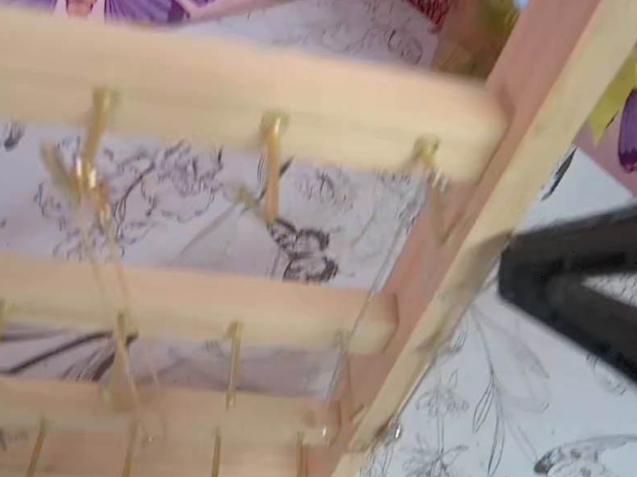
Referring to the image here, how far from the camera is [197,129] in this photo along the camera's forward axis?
5.34 inches

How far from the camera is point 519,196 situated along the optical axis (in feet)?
0.485

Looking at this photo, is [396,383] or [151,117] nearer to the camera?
[151,117]

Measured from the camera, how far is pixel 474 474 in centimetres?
36.2

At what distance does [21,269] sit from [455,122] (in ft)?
0.483

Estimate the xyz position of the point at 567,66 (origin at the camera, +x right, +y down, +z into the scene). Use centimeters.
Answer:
(5.5, -3.5, 12.3)

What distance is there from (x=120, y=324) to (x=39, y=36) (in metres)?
0.097

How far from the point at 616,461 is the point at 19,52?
43.1cm

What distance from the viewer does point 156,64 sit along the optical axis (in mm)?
128

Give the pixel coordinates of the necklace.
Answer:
(96, 195)

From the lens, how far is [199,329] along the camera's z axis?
7.72 inches

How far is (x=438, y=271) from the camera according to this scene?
17.1cm

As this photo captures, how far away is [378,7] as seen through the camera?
709 mm

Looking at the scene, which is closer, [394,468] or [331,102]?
[331,102]

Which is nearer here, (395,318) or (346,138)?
(346,138)

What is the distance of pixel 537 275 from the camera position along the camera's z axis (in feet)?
0.487

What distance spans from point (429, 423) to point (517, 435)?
0.214 ft

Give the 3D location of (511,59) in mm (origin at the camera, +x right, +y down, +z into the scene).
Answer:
(48, -42, 140)
